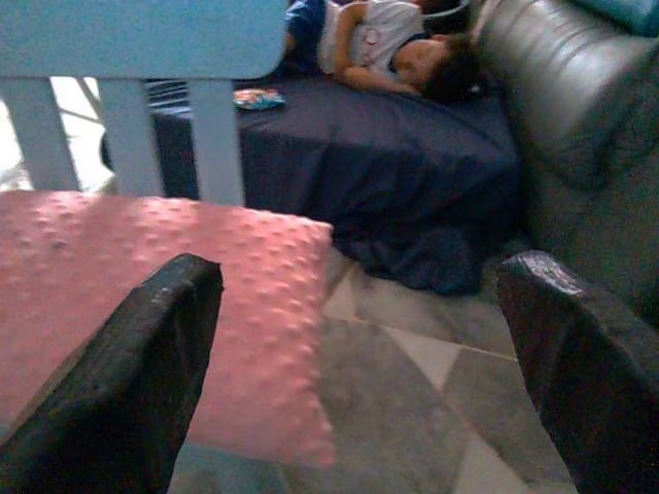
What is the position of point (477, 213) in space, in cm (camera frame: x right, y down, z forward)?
(30.5, -6.2, 85.6)

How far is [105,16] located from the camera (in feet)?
1.266

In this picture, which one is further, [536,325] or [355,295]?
[355,295]

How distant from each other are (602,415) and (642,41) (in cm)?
70.8

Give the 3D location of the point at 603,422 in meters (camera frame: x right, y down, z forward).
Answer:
(0.044, 0.029, 0.067)

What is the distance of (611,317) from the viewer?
2.70 inches

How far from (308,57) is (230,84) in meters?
0.739

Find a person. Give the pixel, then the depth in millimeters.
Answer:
(396, 51), 1040 millimeters

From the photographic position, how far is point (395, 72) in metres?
1.043

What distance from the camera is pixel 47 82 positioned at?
1.367 feet

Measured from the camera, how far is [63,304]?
0.313 meters

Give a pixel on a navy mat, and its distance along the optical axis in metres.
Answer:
(390, 154), 0.821 metres

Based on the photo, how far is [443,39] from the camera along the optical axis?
979mm

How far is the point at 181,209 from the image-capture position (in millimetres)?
413

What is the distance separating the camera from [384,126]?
0.872m

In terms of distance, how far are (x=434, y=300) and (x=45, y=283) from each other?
0.677 meters

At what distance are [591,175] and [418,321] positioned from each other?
1.258ft

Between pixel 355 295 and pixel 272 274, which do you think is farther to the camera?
pixel 355 295

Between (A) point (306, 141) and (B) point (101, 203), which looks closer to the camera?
(B) point (101, 203)
